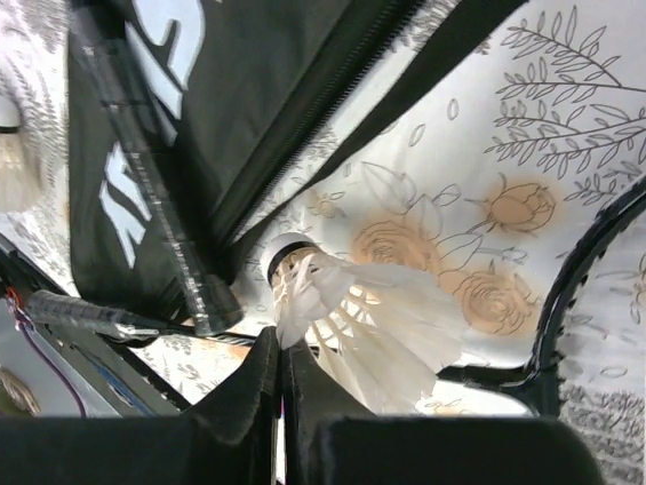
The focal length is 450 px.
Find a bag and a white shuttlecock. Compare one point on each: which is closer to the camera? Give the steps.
Bag: pixel (261, 71), depth ≈ 17.8 cm
White shuttlecock: pixel (396, 328), depth ≈ 15.6 cm
Depths: 15.6 < 17.8
Closer: white shuttlecock
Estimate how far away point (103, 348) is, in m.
0.47
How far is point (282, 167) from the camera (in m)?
0.20
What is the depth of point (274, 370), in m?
0.10
